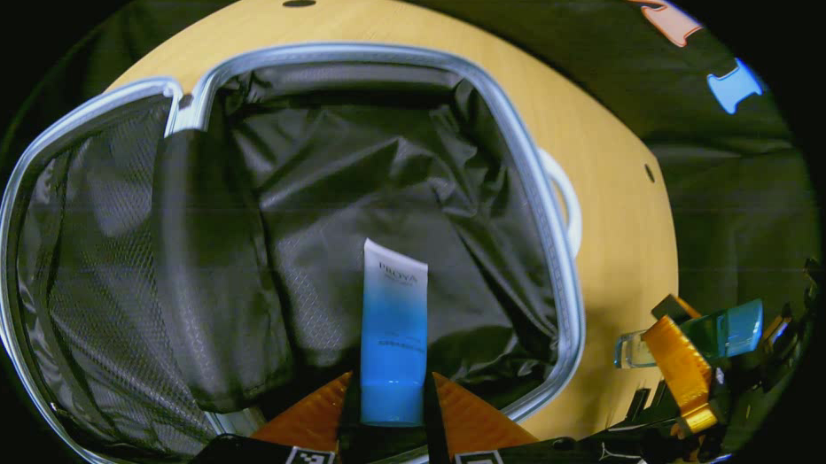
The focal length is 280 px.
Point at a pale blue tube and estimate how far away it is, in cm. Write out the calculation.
Position in the image: (393, 348)
Edges: (362, 332), (427, 334)
Span in the image = √((427 − 362)² + (334 − 332)²) = 65 px
Real span ≈ 3.5 cm
Distance = focal length × real span / span in the image = 280 × 3.5 / 65 = 15.1 cm
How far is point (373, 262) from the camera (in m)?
0.174
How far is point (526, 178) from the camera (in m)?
0.184
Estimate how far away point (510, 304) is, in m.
0.210
